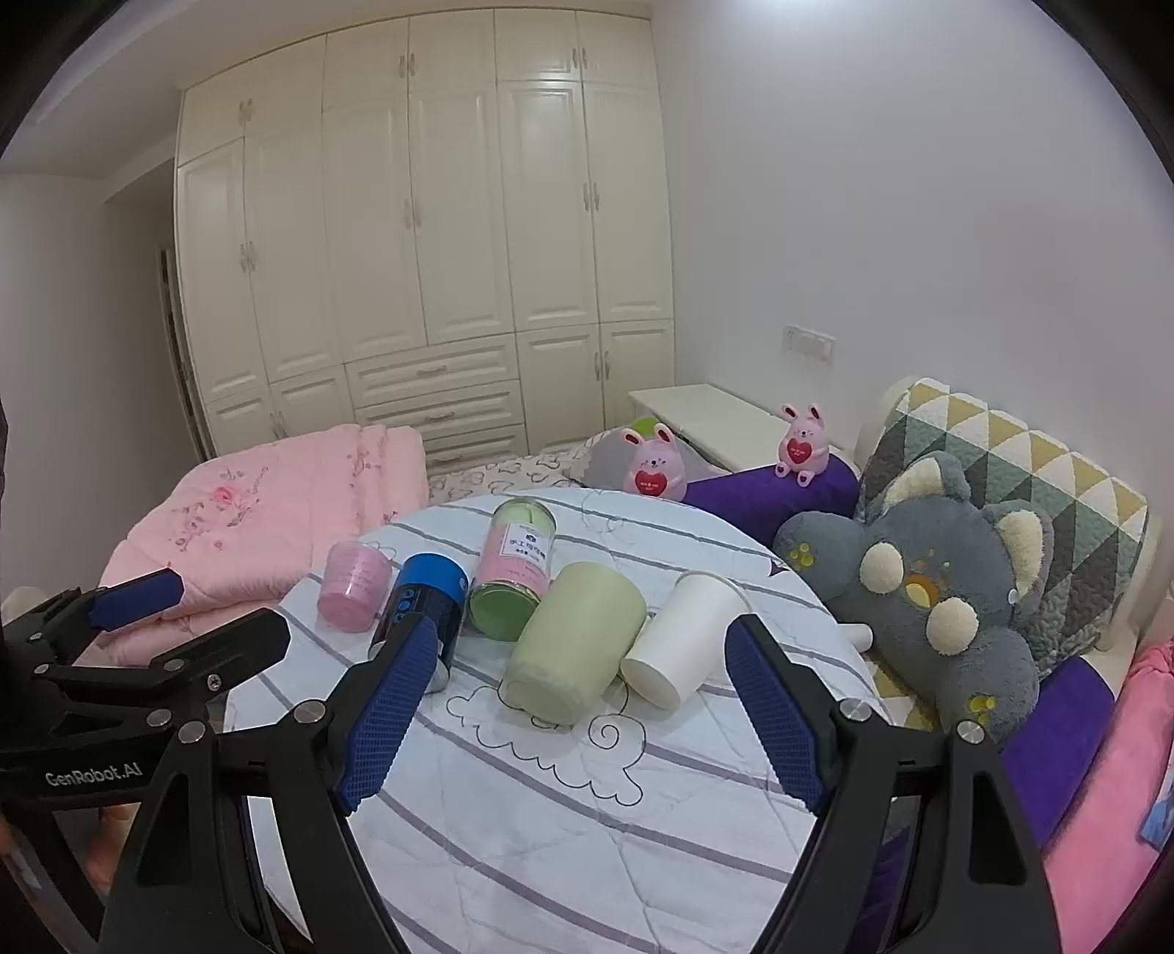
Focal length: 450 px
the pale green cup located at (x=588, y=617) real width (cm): 7.0
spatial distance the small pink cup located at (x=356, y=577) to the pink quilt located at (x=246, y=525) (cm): 77.9
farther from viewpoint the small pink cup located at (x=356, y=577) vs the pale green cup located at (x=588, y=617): small pink cup
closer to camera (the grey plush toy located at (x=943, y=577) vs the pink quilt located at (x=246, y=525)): grey plush toy
